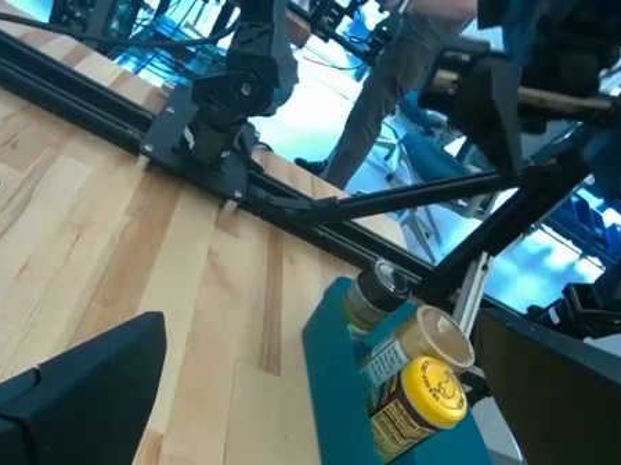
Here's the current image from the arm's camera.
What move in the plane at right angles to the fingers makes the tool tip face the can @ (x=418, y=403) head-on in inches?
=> 3.0 in to the right; 5.5 in down.
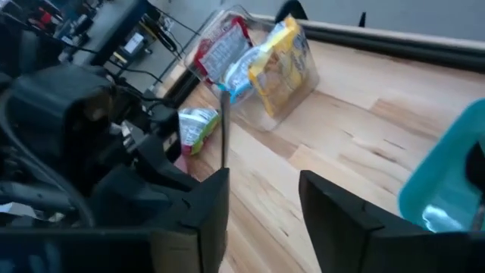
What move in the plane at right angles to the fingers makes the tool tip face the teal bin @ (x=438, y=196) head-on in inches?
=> 7.8 in to the right; 3.7 in down.
